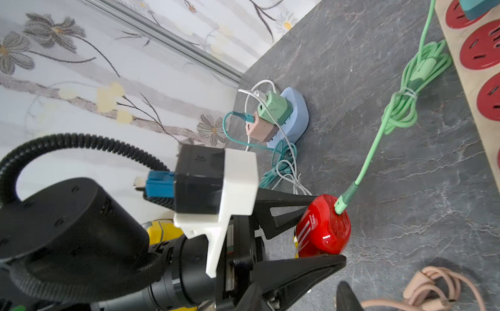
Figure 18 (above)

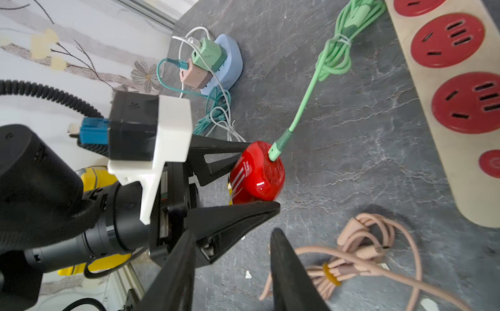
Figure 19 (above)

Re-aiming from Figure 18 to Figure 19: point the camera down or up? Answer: down
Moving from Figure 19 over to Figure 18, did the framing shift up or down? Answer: up
